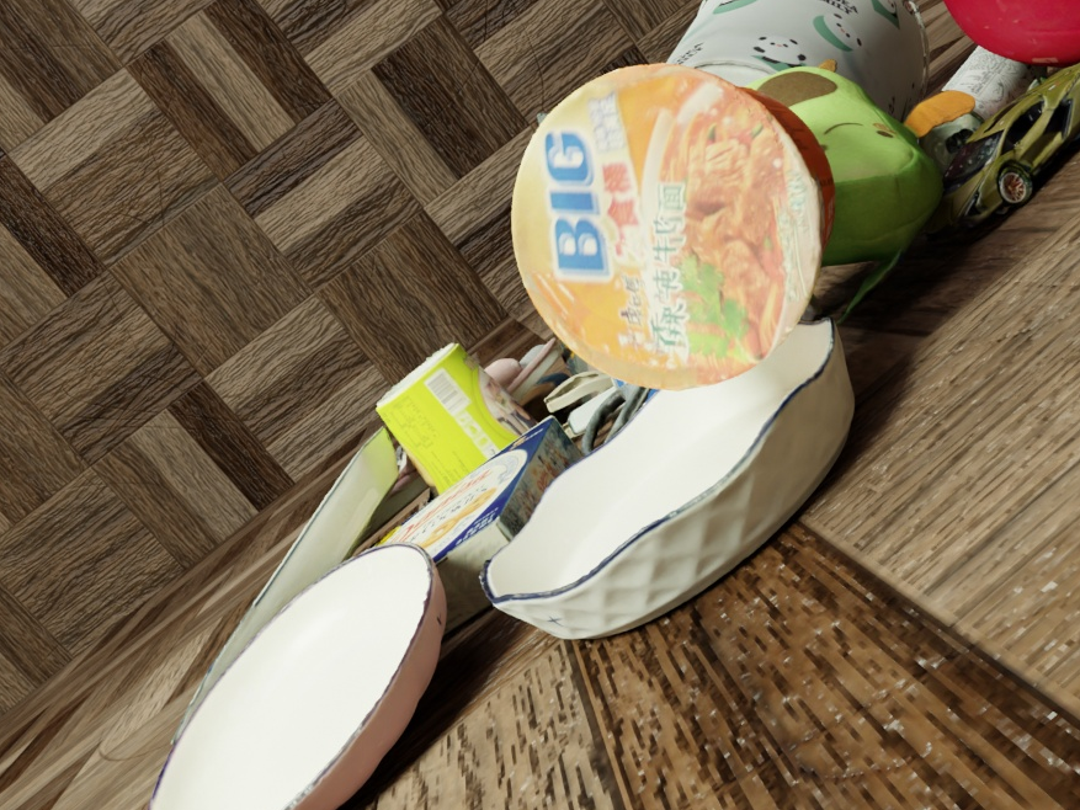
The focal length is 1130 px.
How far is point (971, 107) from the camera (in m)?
0.761
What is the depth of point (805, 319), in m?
0.702
